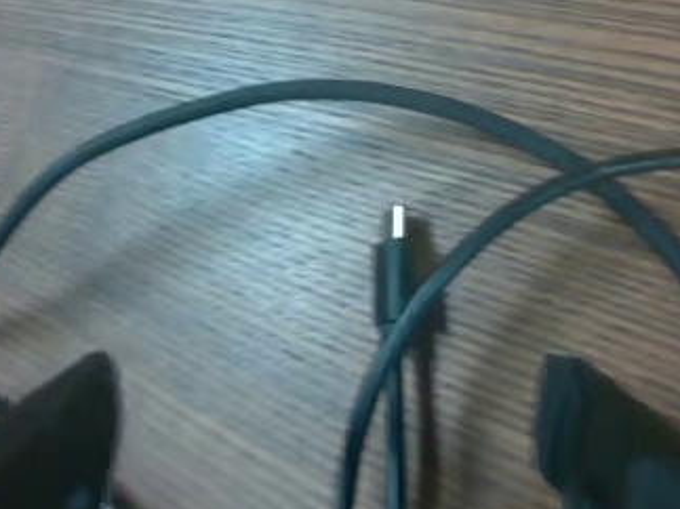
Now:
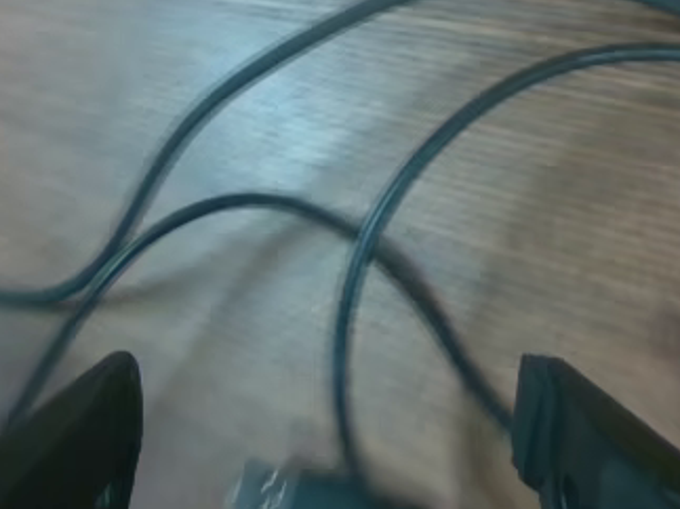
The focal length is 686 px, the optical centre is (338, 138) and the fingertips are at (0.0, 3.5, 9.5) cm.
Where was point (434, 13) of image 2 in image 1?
[327, 108]
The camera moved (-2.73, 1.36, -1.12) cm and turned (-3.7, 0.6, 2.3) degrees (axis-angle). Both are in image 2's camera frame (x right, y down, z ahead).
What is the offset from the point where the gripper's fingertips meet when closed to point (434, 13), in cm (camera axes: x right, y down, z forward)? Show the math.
In image 1: (327, 108)
Lens distortion: small
Without the rotation = (327, 108) rotated by (3.7, -0.6, -2.3) degrees = (318, 64)
Shift in x = 318 - 434 = -116 px
Pixels from centre = 318 - 338 = -20 px
Depth = (focal length * move right - pixels from centre * move ahead) / shift = (686 * (-2.73) - (-20) * (-1.12)) / (-116) = (-1872.78 - 22.4) / (-116) = -1895.18 / (-116) = 16.3 cm
Right of the camera = (x - centre x) * depth / focal length = (434 - 338) * 16.3 / 686 = 2.3 cm
Down from the camera = (y - centre y) * depth / focal length = (13 - 138) * 16.3 / 686 = -3.0 cm
Offset = (right, down, depth) - fingertips = (2.3, -3.0, 16.3) - (0.0, 3.5, 9.5) = (2.3, -6.5, 6.8) cm
Would the fingertips close on that exact spot? no
